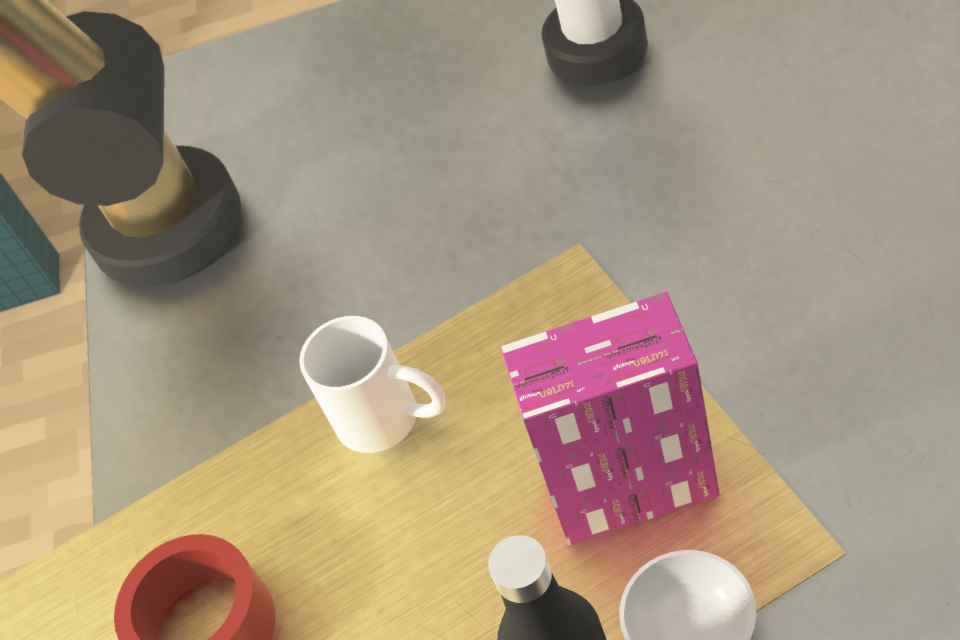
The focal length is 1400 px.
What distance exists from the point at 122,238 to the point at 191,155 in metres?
0.102

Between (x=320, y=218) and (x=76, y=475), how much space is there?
3.806 feet

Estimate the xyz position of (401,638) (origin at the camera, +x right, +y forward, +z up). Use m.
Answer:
(-0.054, 0.961, -0.219)

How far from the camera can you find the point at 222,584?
1.018 meters

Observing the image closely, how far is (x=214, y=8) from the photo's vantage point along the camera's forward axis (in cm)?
284.6

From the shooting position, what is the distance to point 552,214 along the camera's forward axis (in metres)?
1.163

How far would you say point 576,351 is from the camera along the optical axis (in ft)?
2.847

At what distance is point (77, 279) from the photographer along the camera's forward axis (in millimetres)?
2470

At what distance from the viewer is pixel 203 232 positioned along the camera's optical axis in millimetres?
1192

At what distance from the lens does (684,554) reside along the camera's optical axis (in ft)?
3.025

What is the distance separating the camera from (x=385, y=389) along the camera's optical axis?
1012 mm

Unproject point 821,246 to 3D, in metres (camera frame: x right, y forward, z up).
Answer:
(0.264, 1.083, 0.057)

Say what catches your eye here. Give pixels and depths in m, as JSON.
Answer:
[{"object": "box", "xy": [615, 417], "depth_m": 0.868}]

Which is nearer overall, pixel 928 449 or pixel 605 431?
pixel 605 431

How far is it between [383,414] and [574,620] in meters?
0.307

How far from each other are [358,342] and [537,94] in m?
0.329

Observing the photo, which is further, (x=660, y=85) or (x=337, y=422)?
(x=660, y=85)

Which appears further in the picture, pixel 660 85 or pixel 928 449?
pixel 660 85
